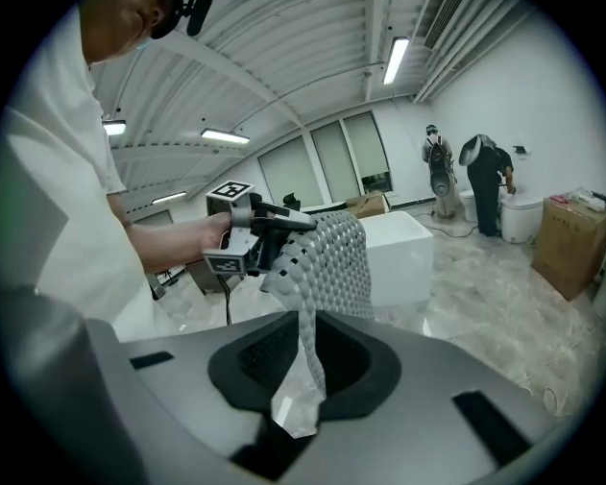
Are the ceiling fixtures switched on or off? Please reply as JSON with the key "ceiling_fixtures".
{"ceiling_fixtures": "on"}
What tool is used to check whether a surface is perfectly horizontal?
A spirit level
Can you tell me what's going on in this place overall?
This is a fisheye view of a white-walled room with a ribbed ceiling and a shiny, marble-patterned floor. Someone in a white shirt is using a hand-held gripper with square black-and-white markers to hold a silvery, bumpy sheet in the foreground. Two other people are standing at the back, near some white objects and a cardboard box.
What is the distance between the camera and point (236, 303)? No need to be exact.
~6 feet
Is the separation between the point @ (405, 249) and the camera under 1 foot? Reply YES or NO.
NO
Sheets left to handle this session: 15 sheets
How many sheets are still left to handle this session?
15 sheets
